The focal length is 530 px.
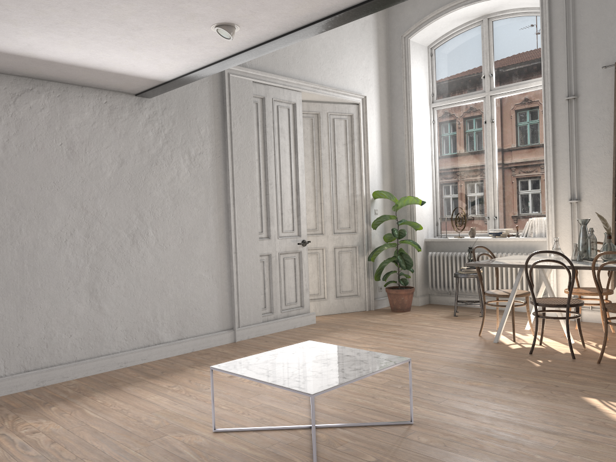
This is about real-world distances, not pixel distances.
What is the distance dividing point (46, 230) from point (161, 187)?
3.69 ft

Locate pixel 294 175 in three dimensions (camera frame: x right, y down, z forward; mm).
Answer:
(-162, -721, 6383)

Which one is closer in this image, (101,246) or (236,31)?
(236,31)

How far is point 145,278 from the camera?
4946mm

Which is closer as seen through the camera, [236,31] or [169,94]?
[236,31]

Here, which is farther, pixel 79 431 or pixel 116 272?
pixel 116 272

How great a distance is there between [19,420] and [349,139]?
5.09 metres

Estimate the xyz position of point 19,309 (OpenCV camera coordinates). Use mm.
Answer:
(-2257, 578, 4175)

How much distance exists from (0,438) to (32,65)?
2.58m

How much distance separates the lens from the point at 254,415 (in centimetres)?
343

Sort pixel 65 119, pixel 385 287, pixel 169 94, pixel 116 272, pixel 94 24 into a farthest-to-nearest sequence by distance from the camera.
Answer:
pixel 385 287
pixel 169 94
pixel 116 272
pixel 65 119
pixel 94 24

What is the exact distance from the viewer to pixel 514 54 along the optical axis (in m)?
6.94

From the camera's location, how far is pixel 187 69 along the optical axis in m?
4.17

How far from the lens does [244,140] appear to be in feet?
19.0

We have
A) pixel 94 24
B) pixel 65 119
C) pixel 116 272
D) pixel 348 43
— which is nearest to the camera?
pixel 94 24

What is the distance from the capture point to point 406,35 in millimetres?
7468

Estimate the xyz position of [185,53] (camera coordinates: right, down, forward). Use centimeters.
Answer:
(-87, -129, 379)

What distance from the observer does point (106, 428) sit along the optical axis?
3304 mm

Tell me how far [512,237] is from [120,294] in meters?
4.73

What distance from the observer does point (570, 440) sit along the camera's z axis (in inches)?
113

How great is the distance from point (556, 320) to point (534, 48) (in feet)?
11.2

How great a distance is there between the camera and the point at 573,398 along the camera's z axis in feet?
11.5

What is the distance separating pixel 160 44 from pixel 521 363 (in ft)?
12.2
